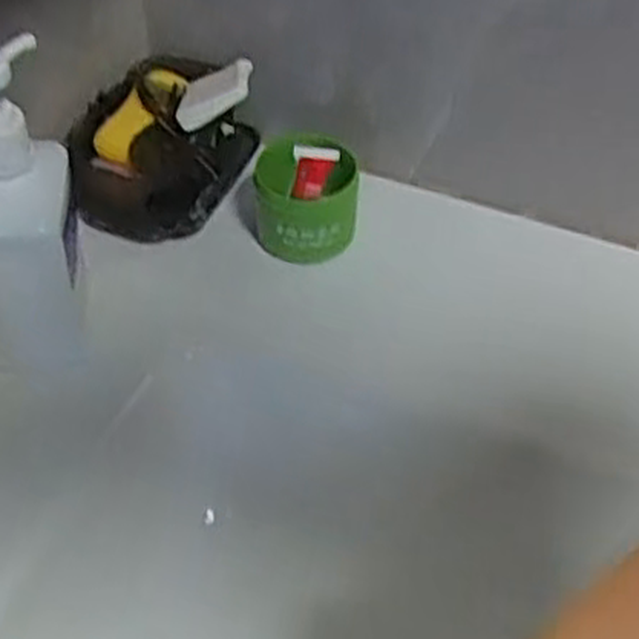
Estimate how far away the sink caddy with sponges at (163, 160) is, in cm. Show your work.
Edge pixels: (65, 141), (261, 141)
True size ~ 14.3 cm
Apparent size = 261 - 65 = 196 px
Focal length ~ 950 px
Distance from the camera = focal length * true size / apparent size = 950 * 14.3 / 196 = 69.3 cm
